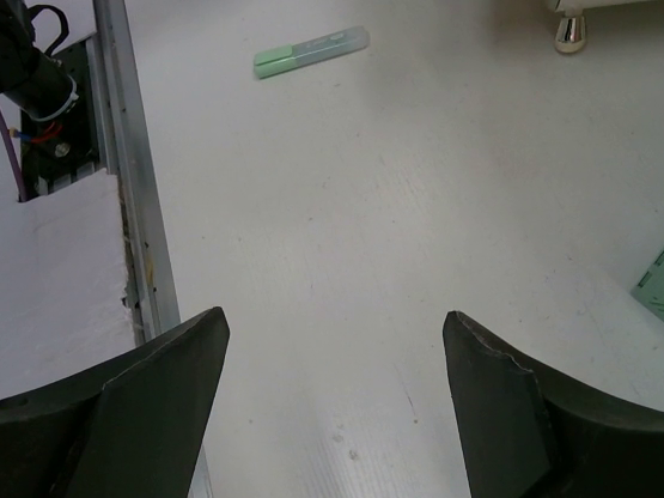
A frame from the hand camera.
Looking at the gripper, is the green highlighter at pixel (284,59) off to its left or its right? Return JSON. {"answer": "left"}
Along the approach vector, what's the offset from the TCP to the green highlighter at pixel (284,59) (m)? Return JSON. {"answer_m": 0.374}
